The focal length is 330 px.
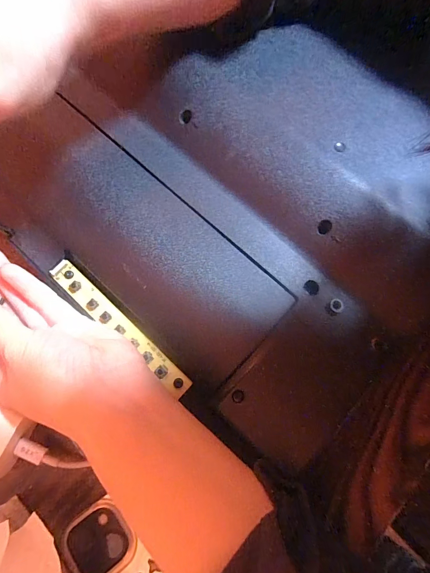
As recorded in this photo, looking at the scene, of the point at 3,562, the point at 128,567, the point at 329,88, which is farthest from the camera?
the point at 329,88

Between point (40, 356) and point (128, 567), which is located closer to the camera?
point (40, 356)

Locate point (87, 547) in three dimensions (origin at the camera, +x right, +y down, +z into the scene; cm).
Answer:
(-7.3, 14.9, 18.5)

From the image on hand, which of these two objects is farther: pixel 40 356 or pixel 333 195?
pixel 333 195

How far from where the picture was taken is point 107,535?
0.608 ft

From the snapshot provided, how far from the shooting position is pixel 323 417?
0.674ft

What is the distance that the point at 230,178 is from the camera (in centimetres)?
21.0

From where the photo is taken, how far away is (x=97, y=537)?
18.6 cm

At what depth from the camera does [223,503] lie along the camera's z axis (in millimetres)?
148

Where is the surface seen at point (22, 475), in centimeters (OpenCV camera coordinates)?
(-12.1, 11.8, 20.4)

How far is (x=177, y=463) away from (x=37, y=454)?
0.314ft

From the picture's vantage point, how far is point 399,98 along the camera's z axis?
0.693ft

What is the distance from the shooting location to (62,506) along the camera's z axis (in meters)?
0.195

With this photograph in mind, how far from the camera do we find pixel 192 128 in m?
0.215

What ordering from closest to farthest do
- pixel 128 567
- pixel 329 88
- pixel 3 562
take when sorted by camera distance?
1. pixel 3 562
2. pixel 128 567
3. pixel 329 88

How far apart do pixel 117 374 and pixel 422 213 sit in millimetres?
201

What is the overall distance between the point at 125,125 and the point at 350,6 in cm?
17.1

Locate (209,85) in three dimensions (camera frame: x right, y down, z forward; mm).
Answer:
(-3, -130, 211)

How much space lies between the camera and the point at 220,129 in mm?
210

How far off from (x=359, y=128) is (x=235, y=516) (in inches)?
8.83

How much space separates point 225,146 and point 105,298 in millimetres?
129

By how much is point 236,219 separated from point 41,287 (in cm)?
12.8

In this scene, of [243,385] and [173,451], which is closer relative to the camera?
[173,451]
